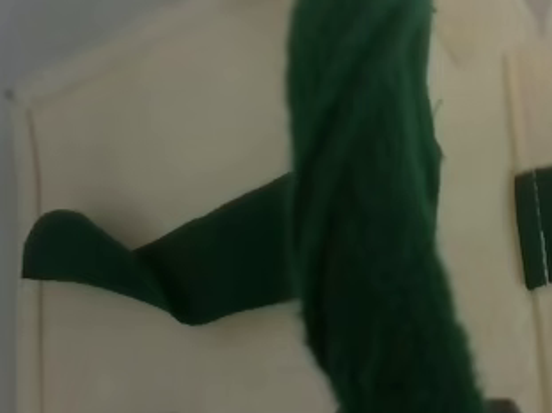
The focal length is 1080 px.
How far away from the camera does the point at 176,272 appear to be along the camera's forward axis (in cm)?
44.3

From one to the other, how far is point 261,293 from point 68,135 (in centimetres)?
12.3

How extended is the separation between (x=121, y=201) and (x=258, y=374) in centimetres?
9.8

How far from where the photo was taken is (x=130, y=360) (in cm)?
45.8

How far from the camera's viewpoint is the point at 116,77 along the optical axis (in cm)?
49.1

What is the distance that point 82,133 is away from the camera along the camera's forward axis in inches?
19.20

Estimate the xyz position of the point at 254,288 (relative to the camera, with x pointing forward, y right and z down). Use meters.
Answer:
(0.430, -0.008, 0.032)

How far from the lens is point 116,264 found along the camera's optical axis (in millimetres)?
452

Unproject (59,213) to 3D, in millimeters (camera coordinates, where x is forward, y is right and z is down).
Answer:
(473, -92, 3)

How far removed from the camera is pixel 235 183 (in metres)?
0.458

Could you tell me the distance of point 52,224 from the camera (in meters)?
0.467

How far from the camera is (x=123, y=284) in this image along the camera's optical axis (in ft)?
1.475

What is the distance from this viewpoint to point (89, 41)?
1.637 feet

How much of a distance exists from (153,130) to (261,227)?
0.276 ft

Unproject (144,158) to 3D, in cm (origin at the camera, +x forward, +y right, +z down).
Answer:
(47.6, -5.6, -2.1)
